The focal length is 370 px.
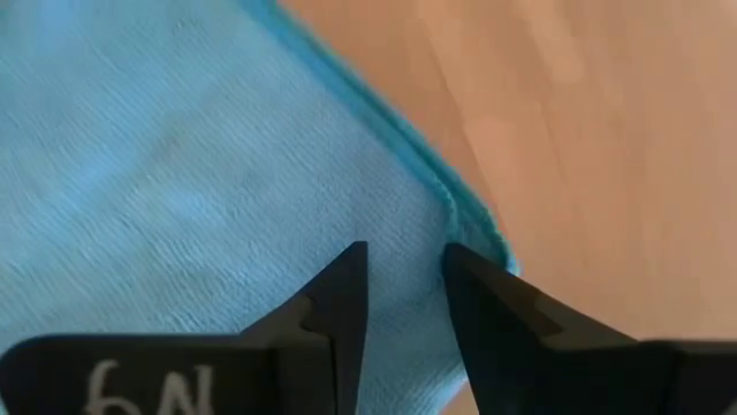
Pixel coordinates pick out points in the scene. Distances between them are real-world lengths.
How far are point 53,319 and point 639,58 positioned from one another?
222mm

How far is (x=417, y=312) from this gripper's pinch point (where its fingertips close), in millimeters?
14

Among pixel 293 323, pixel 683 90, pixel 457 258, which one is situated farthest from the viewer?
pixel 683 90

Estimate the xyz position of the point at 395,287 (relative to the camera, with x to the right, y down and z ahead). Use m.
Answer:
(0.009, 0.024, 0.113)

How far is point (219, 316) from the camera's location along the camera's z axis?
0.13m

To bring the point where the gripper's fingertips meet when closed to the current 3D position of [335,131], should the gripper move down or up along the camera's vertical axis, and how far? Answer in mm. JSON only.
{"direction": "up", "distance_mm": 43}

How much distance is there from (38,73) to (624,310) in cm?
21.6

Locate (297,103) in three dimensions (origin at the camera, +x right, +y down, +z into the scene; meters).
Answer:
(-0.023, -0.035, 0.128)

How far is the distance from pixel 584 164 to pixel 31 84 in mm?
196

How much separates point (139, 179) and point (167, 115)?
24 mm

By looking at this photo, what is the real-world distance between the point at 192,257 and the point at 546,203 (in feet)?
0.40

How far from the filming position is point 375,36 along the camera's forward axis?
0.14 m

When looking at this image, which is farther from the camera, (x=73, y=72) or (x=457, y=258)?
(x=73, y=72)

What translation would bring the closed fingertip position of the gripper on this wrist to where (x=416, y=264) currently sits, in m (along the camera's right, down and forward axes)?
(0.005, -0.001, 0.005)

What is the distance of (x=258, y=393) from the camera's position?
0.120ft

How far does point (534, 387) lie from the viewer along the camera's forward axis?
6.2 cm

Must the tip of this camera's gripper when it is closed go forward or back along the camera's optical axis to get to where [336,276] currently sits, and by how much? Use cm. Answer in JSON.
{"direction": "back", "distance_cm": 2.3}

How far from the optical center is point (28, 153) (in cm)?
13.0

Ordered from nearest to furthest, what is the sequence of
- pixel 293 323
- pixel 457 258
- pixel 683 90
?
pixel 293 323, pixel 457 258, pixel 683 90

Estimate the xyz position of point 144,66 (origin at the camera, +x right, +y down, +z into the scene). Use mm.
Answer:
(-79, -50, 133)

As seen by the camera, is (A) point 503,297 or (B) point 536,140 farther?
(B) point 536,140

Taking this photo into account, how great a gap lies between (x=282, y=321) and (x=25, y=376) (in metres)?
0.04

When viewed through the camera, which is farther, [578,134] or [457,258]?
[578,134]

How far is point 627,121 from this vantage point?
4.94 inches

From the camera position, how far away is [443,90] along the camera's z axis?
13.2 centimetres

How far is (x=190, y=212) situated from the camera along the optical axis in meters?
0.13

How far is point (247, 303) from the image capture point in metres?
0.13
